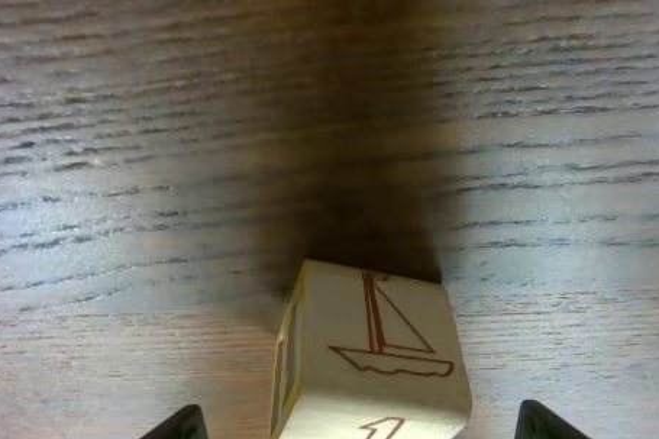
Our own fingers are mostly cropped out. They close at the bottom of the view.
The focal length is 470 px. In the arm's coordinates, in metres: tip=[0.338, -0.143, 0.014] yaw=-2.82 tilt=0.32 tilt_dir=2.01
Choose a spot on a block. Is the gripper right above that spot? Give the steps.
Block: pixel (371, 400)
Going straight down, the gripper lands at: (361, 428)
Gap right in the picture ≈ 0.002 m
Gap up in the picture ≈ 0.025 m
Picture right, in the arm's axes = (cos(yaw), sin(yaw)) = (cos(-2.82), sin(-2.82)) = (-0.949, -0.316)
Picture up, in the arm's axes = (-sin(yaw), cos(yaw)) = (0.316, -0.949)
Move = gap right × picture right + gap up × picture up = 0.002 × (-0.949, -0.316) + 0.025 × (0.316, -0.949) = (0.006, -0.024) m
Target = tip + move = (0.338, -0.143) + (0.006, -0.024) = (0.344, -0.167) m
Length of the move = √(0.006² + (-0.024)²) = 0.025 m
Lined up (within 0.02 m)? 0.025 ≥ 0.02, so no
